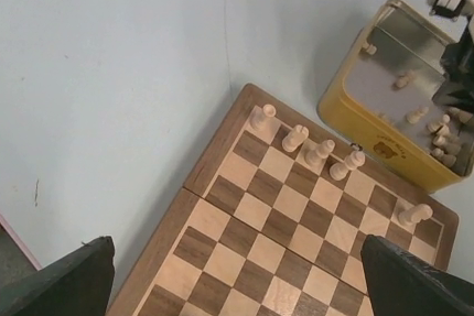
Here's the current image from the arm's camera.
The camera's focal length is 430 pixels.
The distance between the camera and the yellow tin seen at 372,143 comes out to forty-nine centimetres.
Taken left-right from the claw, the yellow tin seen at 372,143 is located fifteen centimetres right.
